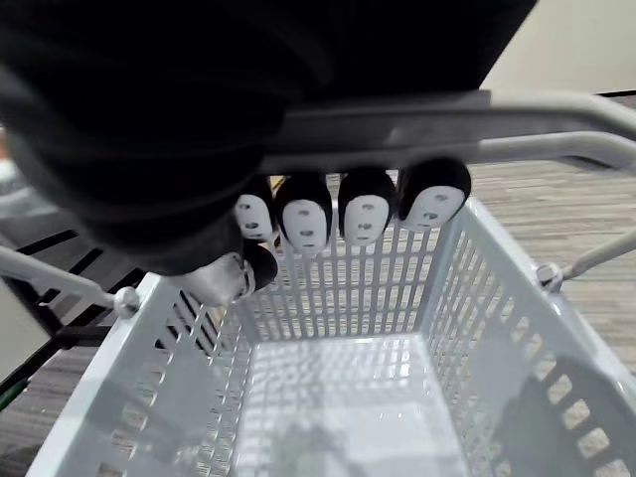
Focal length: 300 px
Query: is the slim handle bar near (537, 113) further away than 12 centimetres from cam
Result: no
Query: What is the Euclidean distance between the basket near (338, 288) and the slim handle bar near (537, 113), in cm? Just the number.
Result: 28.9
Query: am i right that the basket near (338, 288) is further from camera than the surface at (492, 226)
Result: yes
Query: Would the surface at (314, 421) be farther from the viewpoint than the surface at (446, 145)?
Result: yes
